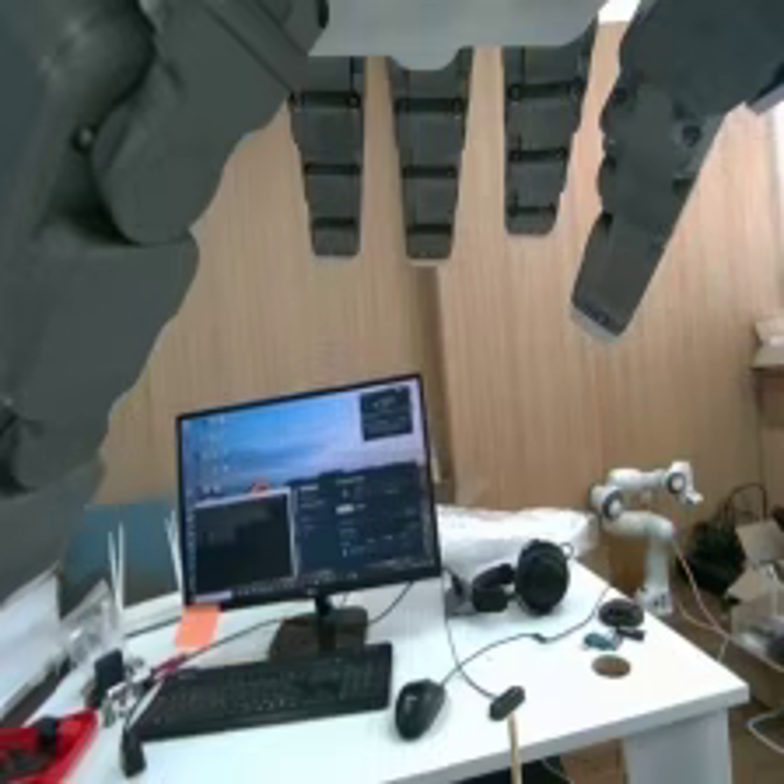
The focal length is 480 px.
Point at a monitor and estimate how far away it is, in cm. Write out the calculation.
Location: (330, 491)
Edge pixels: (179, 510), (429, 478)
Apparent span = sqrt((429 - 179)**2 + (510 - 478)**2) = 252 px
Physical span ~ 53.5 cm
Distance = focal length * physical span / apparent span = 480 * 53.5 / 252 = 101.9 cm
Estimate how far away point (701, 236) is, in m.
2.860
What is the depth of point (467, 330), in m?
2.533
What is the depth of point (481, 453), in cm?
253.0
